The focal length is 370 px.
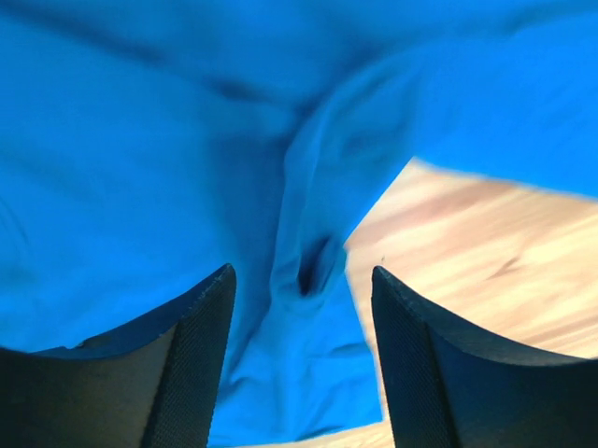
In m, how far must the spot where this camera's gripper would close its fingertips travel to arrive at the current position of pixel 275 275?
0.07

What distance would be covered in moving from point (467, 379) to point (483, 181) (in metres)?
0.19

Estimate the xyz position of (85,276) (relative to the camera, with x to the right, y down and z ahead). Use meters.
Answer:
(-0.126, 0.029, 0.208)

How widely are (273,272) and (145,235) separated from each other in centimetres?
7.5

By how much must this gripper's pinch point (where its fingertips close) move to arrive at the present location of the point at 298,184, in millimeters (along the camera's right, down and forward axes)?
(-3, -43, 48)

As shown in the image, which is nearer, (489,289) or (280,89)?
(280,89)

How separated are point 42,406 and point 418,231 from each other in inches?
8.30

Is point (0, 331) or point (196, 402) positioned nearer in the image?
point (196, 402)

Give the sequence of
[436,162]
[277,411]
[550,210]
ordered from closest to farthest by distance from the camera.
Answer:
[436,162], [550,210], [277,411]

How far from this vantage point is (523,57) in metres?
0.19

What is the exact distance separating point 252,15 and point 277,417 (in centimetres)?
26.2

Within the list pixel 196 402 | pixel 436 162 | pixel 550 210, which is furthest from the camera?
pixel 550 210

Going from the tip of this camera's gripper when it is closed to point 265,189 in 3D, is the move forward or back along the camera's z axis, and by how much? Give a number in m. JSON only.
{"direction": "forward", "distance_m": 0.052}

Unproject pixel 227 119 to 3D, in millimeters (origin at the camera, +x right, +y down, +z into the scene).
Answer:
(-39, -54, 185)

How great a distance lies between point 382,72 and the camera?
0.596 feet

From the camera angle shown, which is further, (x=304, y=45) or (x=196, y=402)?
(x=304, y=45)

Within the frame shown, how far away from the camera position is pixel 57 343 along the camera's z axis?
0.730 ft

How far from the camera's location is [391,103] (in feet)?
0.62

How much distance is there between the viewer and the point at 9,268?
20.0 centimetres

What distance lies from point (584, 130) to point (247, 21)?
0.661 feet

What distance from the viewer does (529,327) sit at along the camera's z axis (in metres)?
0.28

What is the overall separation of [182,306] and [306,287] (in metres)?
0.13

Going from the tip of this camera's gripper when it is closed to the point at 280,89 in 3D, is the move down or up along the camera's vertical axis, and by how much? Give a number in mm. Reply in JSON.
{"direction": "up", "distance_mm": 89}

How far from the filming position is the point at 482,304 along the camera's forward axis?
260mm

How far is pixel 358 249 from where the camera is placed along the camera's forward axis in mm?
227

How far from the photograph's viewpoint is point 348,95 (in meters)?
0.18

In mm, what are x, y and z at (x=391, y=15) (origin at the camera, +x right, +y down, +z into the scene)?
(41, -100, 170)
